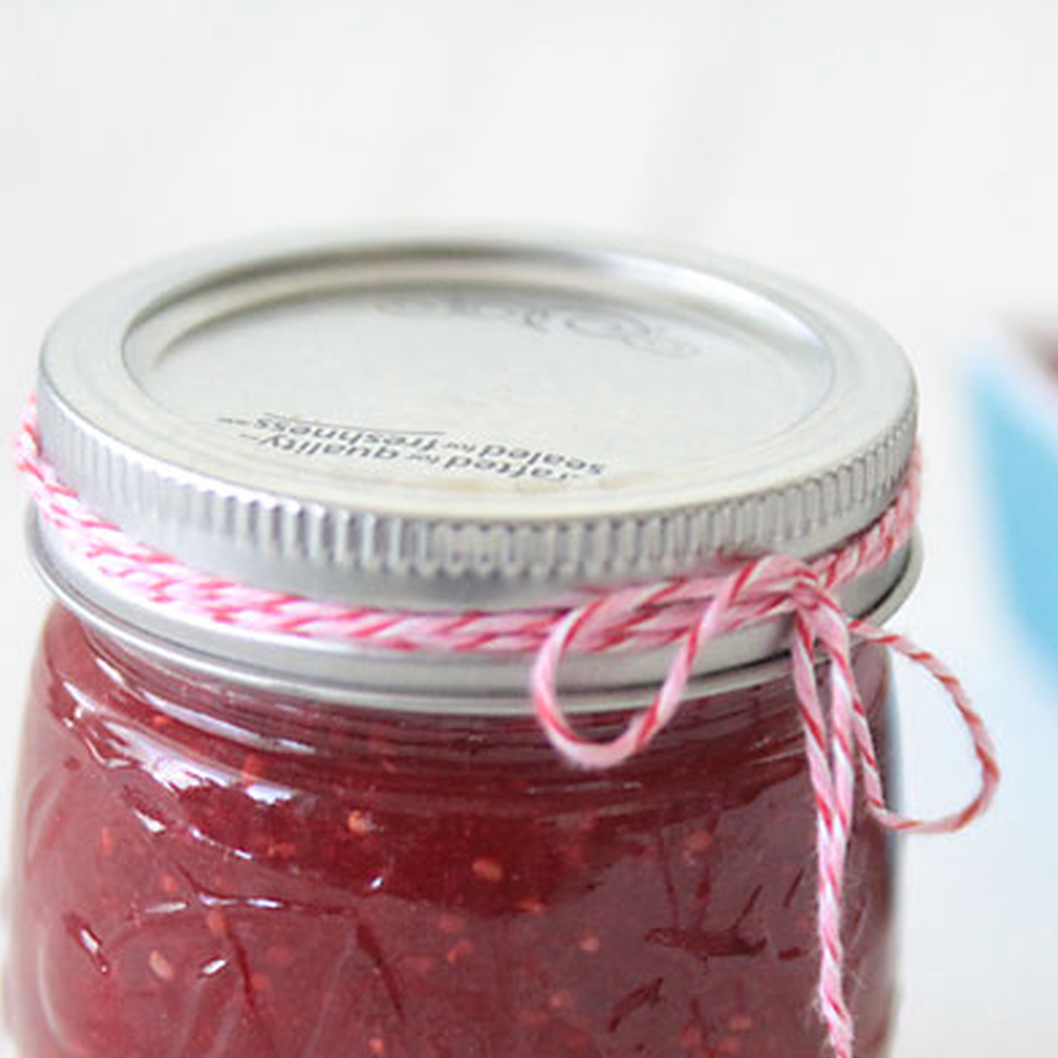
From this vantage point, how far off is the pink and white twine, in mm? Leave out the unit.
278
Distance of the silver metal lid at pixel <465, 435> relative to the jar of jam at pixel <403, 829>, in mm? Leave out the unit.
32
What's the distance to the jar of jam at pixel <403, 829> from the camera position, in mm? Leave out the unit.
286
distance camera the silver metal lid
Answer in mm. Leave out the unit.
294
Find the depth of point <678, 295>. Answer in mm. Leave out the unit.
326
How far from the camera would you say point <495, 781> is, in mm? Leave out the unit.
286
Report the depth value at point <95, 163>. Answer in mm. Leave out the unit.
609
